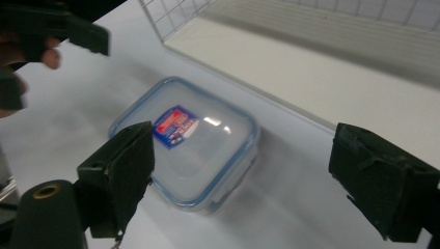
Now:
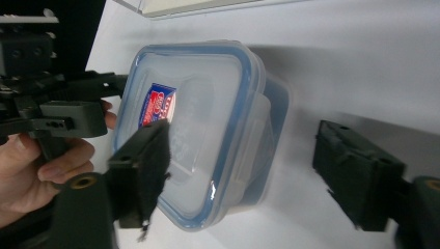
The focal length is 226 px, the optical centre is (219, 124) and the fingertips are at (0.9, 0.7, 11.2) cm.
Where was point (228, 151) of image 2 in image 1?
[227, 171]
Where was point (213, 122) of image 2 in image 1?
[221, 151]
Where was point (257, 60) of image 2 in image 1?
[260, 131]
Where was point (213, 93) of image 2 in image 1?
[227, 134]
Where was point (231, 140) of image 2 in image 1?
[231, 166]
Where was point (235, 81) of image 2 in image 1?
[244, 135]
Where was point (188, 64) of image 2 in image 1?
[214, 109]
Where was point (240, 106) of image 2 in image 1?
[242, 150]
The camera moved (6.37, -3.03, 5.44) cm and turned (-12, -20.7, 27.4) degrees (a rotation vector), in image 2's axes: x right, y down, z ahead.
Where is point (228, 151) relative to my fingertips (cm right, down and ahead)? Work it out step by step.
Same point in image 1: (227, 171)
Lens distortion: small
With the camera's turn undone = (227, 171) rotated by (12, 20.7, -27.4) degrees = (321, 96)
Parallax in x = 321 − 228 = 93 px
Pixels from centre = 321 − 219 = 102 px
Depth = (focal length × move right − pixels from centre × move ahead) / parallax = (226 × 6.37 − 102 × 5.44) / 93 = (1439.62 − 554.88) / 93 = 884.74 / 93 = 9.5 cm
Right of the camera = (x − centre x) × depth / focal length = (228 − 219) × 9.5 / 226 = 0.4 cm
Down from the camera = (y − centre y) × depth / focal length = (151 − 124) × 9.5 / 226 = 1.1 cm
From the fingertips = (right, down, depth) − fingertips = (0.4, 1.1, 9.5) − (0.9, 0.7, 11.2) = (-0.5, 0.4, -1.7) cm
Would closing now pinch that exact spot? yes
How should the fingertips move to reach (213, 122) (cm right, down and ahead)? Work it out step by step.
Same point in image 1: (221, 151)
Lens distortion: small
With the camera's turn undone = (221, 151) rotated by (12, 20.7, -27.4) degrees = (305, 80)
Parallax in x = 305 − 213 = 92 px
Pixels from centre = 305 − 219 = 86 px
Depth = (focal length × move right − pixels from centre × move ahead) / parallax = (226 × 6.37 − 86 × 5.44) / 92 = (1439.62 − 467.84) / 92 = 971.78 / 92 = 10.6 cm
Right of the camera = (x − centre x) × depth / focal length = (213 − 219) × 10.6 / 226 = -0.3 cm
Down from the camera = (y − centre y) × depth / focal length = (122 − 124) × 10.6 / 226 = -0.1 cm
From the fingertips = (right, down, depth) − fingertips = (-0.3, -0.1, 10.6) − (0.9, 0.7, 11.2) = (-1.2, -0.8, -0.6) cm
Would closing now pinch that exact spot? yes
